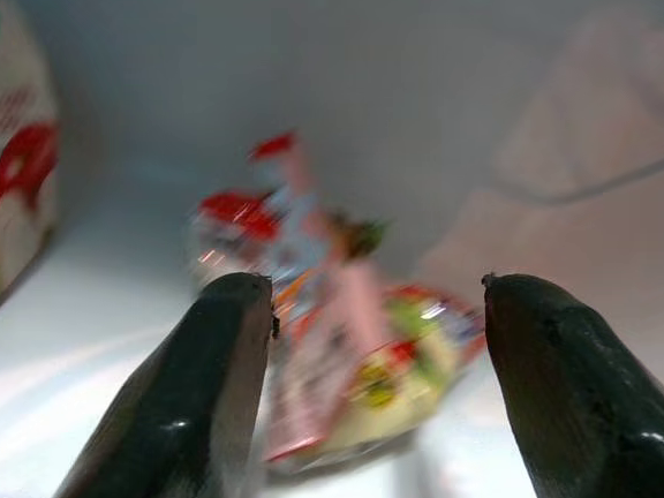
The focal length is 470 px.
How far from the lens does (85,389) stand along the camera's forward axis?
0.134m

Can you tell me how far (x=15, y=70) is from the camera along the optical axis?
0.140m

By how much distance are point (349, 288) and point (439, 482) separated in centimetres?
7.4

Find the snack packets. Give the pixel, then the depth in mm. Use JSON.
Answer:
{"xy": [332, 340], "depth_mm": 121}

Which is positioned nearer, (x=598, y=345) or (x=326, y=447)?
(x=598, y=345)

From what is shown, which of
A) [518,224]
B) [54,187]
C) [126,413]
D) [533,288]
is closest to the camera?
[126,413]

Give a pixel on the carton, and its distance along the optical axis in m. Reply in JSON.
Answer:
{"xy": [12, 166], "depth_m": 0.150}

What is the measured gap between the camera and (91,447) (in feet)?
0.194

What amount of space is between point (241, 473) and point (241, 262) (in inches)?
3.09

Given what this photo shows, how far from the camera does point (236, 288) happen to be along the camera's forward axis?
0.270 feet

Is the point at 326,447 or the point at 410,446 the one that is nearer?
the point at 326,447

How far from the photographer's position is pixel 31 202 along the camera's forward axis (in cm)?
16.3

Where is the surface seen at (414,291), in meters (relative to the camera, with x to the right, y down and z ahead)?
(0.026, 0.013, 0.147)

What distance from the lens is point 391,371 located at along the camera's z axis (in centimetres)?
12.2

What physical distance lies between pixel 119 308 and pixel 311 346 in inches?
2.88

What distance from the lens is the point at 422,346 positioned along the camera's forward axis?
0.427 ft

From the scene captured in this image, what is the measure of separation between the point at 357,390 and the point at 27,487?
0.081m

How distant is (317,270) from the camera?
0.135 meters

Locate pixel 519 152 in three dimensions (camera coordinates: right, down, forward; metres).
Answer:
(0.096, -0.050, 0.235)
